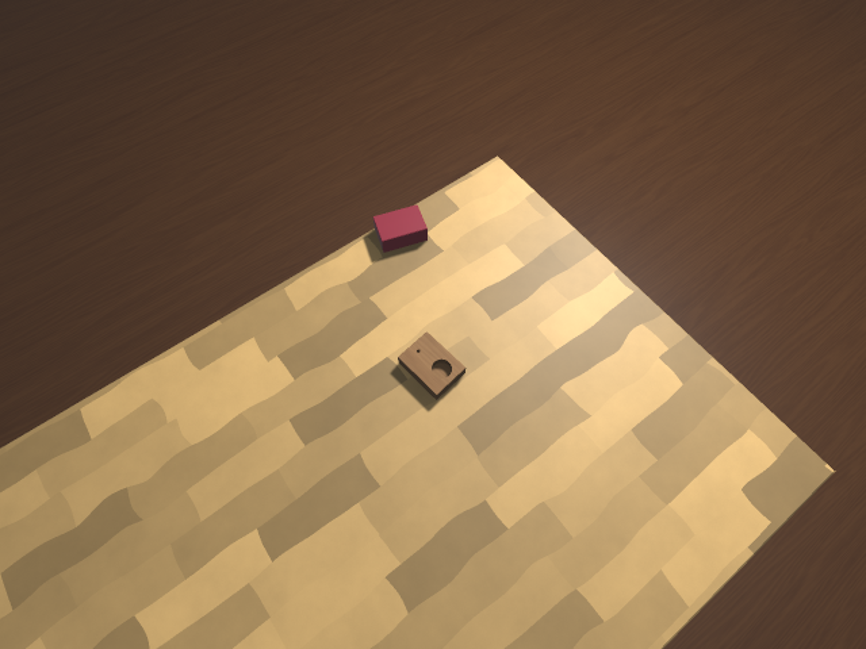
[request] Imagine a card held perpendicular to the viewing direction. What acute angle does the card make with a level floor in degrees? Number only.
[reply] 26
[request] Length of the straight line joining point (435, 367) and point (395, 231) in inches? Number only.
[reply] 7.6
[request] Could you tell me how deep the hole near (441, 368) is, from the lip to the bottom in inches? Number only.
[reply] 0.4
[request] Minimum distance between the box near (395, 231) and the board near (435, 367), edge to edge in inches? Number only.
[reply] 5.5
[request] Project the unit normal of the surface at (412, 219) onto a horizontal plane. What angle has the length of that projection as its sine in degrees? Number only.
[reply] 0
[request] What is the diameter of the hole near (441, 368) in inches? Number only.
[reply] 1.0
